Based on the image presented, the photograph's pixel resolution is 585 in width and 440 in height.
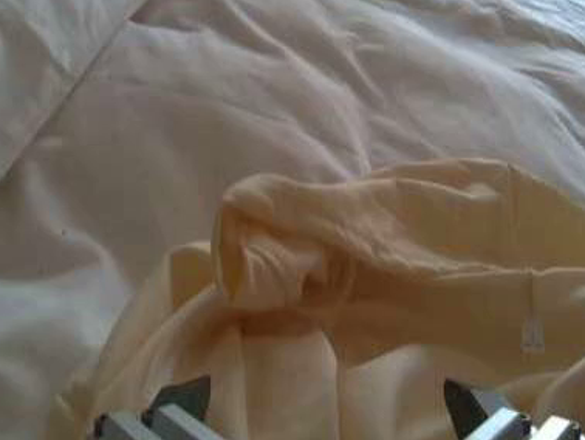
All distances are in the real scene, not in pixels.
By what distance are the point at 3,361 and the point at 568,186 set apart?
47.7cm

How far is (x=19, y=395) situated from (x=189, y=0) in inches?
16.96

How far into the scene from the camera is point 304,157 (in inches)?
16.35

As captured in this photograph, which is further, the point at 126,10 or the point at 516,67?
the point at 516,67

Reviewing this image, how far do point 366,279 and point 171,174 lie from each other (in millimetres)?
154

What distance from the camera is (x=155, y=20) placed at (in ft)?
1.81

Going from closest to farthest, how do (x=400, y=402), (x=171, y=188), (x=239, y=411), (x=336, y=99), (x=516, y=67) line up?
(x=239, y=411) < (x=400, y=402) < (x=171, y=188) < (x=336, y=99) < (x=516, y=67)

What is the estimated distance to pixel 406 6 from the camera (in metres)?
0.82

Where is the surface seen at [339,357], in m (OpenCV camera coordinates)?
(0.029, 0.061, 0.297)

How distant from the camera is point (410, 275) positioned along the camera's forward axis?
335 mm

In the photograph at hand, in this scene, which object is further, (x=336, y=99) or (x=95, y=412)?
(x=336, y=99)

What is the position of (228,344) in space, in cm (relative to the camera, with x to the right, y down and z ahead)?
(-3.4, 5.1, 27.5)

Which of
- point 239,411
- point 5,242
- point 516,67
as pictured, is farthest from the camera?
point 516,67

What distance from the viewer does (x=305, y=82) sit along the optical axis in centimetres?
50.0

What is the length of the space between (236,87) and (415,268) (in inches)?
8.31

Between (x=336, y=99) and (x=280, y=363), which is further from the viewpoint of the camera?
(x=336, y=99)

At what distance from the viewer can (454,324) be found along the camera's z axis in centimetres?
32.7

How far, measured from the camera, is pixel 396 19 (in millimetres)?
735

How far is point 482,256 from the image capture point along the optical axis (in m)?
0.39

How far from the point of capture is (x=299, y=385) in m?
0.27

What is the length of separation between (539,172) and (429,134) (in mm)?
111

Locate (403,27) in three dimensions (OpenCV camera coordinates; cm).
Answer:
(15.7, -20.3, 70.4)

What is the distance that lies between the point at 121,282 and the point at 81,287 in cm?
2.4
